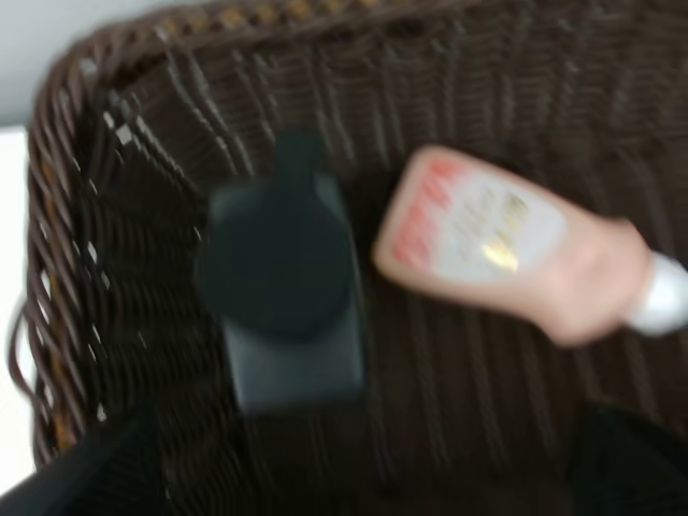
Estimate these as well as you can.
i need the depth for the spot at 457,254 Along the camera's viewing axis, the spot at 457,254 is 20.9 cm out.
How far back from the lens is the spot at 289,464? In this image, the depth of the spot at 289,464 is roughly 25.2 cm.
camera to the spot at 318,119 distance pls Along the camera's viewing axis, the spot at 318,119 is 22.4 cm out.
Give me the range from the camera to the spot at 9,443. Judging by eye, the spot at 9,443 is 25.9 cm from the camera.
